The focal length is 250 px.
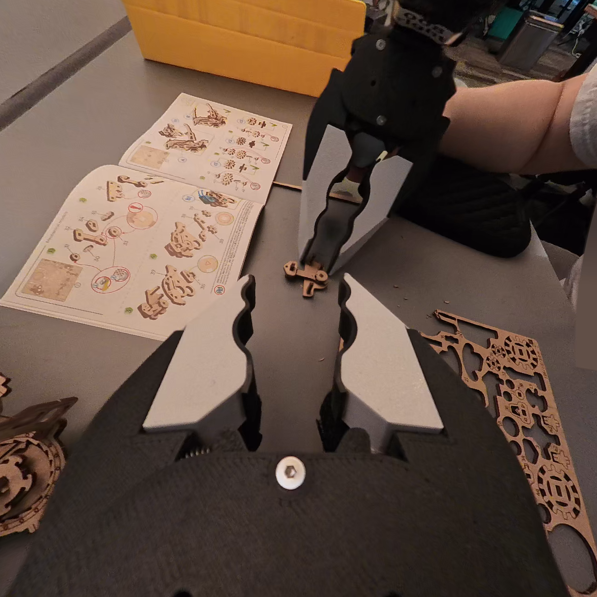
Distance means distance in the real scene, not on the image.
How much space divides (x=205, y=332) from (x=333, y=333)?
12.3cm

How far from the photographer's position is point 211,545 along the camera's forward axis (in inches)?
1.63

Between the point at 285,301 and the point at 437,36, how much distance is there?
0.193 meters

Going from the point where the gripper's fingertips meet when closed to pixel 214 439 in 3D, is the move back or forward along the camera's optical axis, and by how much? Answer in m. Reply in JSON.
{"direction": "back", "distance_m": 0.086}

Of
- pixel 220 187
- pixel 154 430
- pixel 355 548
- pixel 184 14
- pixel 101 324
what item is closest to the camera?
pixel 355 548

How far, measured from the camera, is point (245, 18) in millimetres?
293

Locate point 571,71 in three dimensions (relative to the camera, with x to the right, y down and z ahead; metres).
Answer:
(0.848, -0.706, 0.778)

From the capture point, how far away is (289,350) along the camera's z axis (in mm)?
183

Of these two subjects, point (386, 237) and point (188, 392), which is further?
point (386, 237)

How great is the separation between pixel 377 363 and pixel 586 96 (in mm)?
397

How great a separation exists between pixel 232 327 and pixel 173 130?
28.8 centimetres

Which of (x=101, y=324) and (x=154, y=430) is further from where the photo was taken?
(x=101, y=324)

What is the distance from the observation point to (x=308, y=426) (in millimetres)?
162

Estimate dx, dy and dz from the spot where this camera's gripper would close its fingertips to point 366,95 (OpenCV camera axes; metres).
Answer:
(0.047, -0.125, 0.019)

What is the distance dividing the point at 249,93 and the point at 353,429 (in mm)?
425

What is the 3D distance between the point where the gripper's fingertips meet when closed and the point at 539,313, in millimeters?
257

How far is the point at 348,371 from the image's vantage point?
0.250 ft

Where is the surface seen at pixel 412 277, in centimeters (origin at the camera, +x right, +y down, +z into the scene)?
(10.8, -2.0, 23.8)

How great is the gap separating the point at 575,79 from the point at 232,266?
0.426m

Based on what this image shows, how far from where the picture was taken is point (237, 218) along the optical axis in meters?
0.213

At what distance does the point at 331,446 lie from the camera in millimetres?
158

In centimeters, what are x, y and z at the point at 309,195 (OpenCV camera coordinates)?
(0.8, -8.1, 19.6)

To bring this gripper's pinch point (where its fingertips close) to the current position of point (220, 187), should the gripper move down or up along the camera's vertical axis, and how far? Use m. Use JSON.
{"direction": "up", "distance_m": 0.094}

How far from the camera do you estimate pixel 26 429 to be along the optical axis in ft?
0.343

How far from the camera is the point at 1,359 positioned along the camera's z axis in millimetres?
148

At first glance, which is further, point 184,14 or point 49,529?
point 184,14

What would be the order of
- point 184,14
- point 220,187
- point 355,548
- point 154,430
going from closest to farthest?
point 355,548 < point 154,430 < point 220,187 < point 184,14
